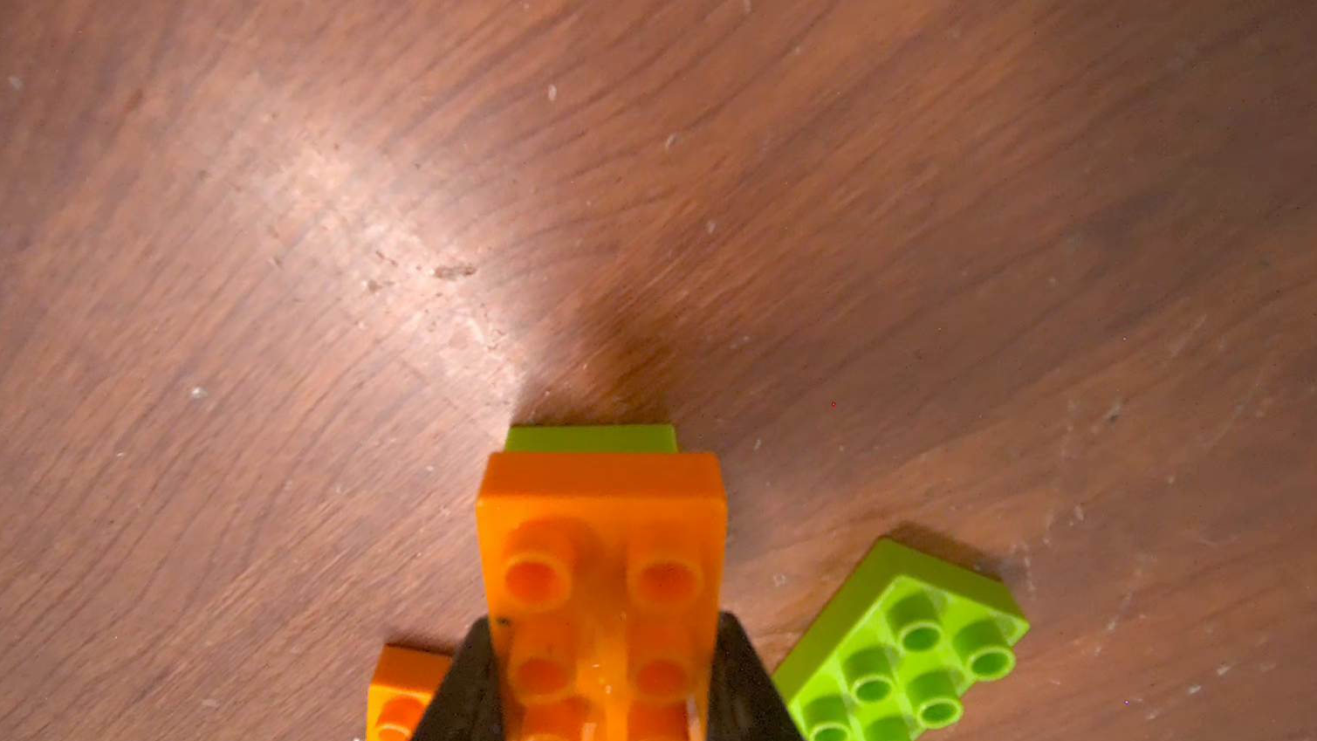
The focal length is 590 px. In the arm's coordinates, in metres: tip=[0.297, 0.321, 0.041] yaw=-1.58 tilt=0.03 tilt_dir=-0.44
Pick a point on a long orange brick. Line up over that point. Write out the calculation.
Long orange brick: at (600, 519)
Spot straight below the gripper: (618, 654)
Gap right in the image ≈ -0.003 m
Gap up in the image ≈ 0.030 m
Image right, in the arm's axes = (cos(yaw), sin(yaw)) = (cos(-1.58), sin(-1.58)) = (-0.009, -1.000)
Image up, in the arm's axes = (-sin(yaw), cos(yaw)) = (1.000, -0.009)
Move = gap right * image right + gap up * image up = -0.003 * (-0.009, -1.000) + 0.030 * (1.000, -0.009) = (0.030, 0.003) m
Target = tip + move = (0.297, 0.321) + (0.030, 0.003) = (0.327, 0.324) m
Distance to move = sqrt(0.030^2 + 0.003^2) = 0.030 m
Lined up before moving (within 0.02 m)? 0.030 >= 0.02, so no
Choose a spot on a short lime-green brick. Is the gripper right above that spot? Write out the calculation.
Short lime-green brick: at (589, 435)
Spot straight below the gripper: (618, 654)
Gap right in the image ≈ -0.006 m
Gap up in the image ≈ 0.021 m
Image right, in the arm's axes = (cos(yaw), sin(yaw)) = (cos(-1.58), sin(-1.58)) = (-0.009, -1.000)
Image up, in the arm's axes = (-sin(yaw), cos(yaw)) = (1.000, -0.009)
Move = gap right * image right + gap up * image up = -0.006 * (-0.009, -1.000) + 0.021 * (1.000, -0.009) = (0.021, 0.006) m
Target = tip + move = (0.297, 0.321) + (0.021, 0.006) = (0.318, 0.327) m
Distance to move = sqrt(0.021^2 + 0.006^2) = 0.022 m
Lined up (within 0.02 m)? 0.022 >= 0.02, so no
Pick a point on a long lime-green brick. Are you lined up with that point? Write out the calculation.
Long lime-green brick: at (903, 668)
Spot straight below the gripper: (618, 654)
Gap right in the image ≈ 0.060 m
Gap up in the image ≈ -0.027 m
Image right, in the arm's axes = (cos(yaw), sin(yaw)) = (cos(-1.58), sin(-1.58)) = (-0.009, -1.000)
Image up, in the arm's axes = (-sin(yaw), cos(yaw)) = (1.000, -0.009)
Move = gap right * image right + gap up * image up = 0.060 * (-0.009, -1.000) + (-0.027) * (1.000, -0.009) = (-0.028, -0.060) m
Target = tip + move = (0.297, 0.321) + (-0.028, -0.060) = (0.269, 0.261) m
Distance to move = sqrt((-0.028)^2 + (-0.060)^2) = 0.066 m
Lined up (within 0.02 m)? 0.066 >= 0.02, so no
